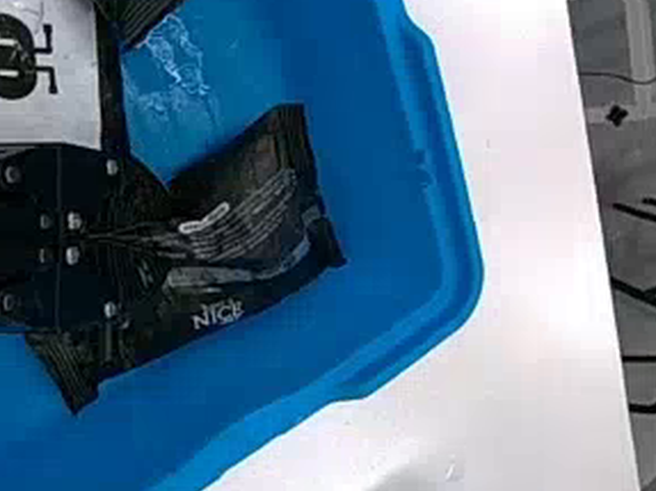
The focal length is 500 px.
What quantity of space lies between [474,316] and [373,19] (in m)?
0.214

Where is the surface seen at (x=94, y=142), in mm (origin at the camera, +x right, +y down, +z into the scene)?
(-90, -40, 189)

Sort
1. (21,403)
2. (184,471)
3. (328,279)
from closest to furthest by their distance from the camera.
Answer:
(184,471) → (21,403) → (328,279)

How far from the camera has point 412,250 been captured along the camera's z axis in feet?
0.726

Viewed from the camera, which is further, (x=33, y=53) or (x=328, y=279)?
(x=328, y=279)

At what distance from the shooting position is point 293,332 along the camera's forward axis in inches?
8.65

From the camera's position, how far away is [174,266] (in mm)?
202

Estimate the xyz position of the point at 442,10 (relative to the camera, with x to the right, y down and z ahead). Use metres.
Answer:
(0.065, -0.134, 0.278)

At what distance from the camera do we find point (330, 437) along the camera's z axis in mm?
287

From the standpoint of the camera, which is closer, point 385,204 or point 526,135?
point 385,204

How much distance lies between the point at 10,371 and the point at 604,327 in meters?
0.412

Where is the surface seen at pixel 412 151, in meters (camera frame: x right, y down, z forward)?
(0.034, -0.037, 0.197)

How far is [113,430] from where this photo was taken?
0.637 feet

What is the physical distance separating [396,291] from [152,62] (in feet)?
0.473

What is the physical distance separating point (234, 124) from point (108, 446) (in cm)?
14.4

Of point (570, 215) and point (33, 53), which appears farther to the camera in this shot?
point (570, 215)

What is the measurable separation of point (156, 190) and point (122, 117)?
3.2 centimetres

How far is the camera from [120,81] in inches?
7.61

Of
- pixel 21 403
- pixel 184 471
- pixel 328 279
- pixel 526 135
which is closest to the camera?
pixel 184 471

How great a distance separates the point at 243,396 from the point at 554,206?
0.871 feet

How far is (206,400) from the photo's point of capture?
19.5 centimetres

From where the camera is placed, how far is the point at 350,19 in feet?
0.615

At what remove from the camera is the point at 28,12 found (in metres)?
0.171
